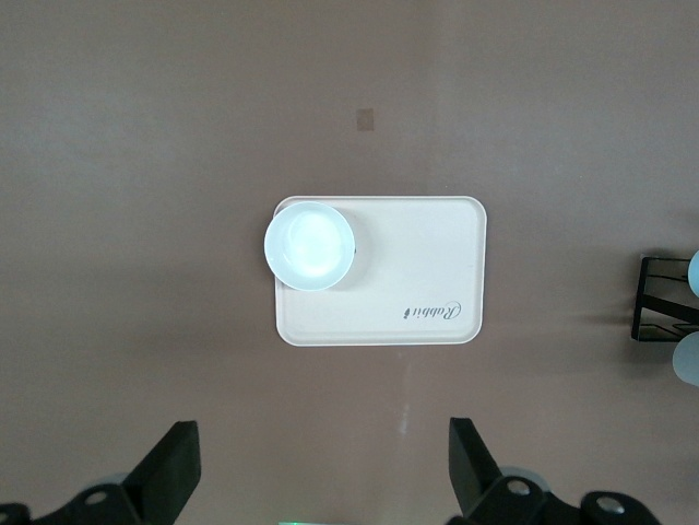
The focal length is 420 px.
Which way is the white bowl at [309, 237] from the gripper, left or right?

Left.

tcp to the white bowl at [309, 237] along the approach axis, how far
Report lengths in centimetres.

43.7 centimetres.

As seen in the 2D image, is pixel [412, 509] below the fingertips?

Yes.

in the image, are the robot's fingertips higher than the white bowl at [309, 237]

No.

